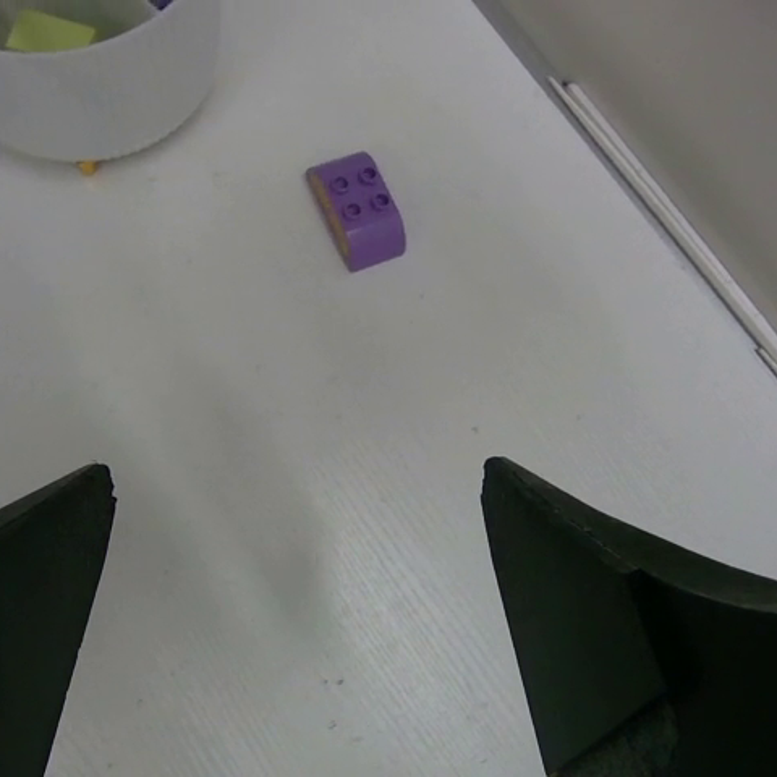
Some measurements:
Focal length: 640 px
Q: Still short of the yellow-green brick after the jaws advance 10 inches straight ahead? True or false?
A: false
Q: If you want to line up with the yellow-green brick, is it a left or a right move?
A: left
